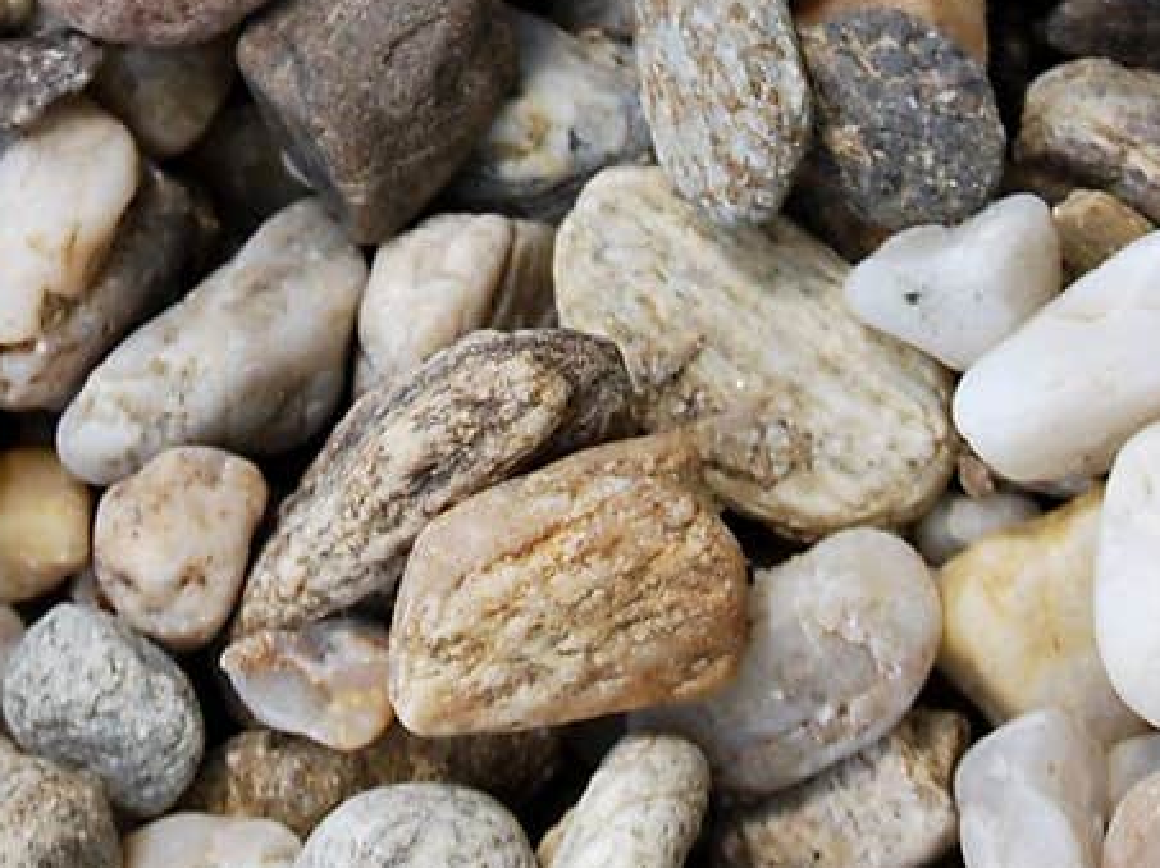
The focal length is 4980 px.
Say how far the tan pebble located at (572, 597) is from the flat elongated stone located at (751, 359). Use millimetres.
approximately 32 millimeters
Need to know how long the tan pebble located at (572, 597) is before moving on. Use millimetres.
approximately 27 millimeters
Is the breadth of the flat elongated stone located at (751, 359) smaller than 30 millimeters? Write 1 for yes and 0 for no.
1
How wide is the tan pebble located at (572, 597) where the fingers would close on it, in millimetres?
approximately 19 millimeters
What's the overall length of the flat elongated stone located at (751, 359), in millimetres?
approximately 37 millimeters
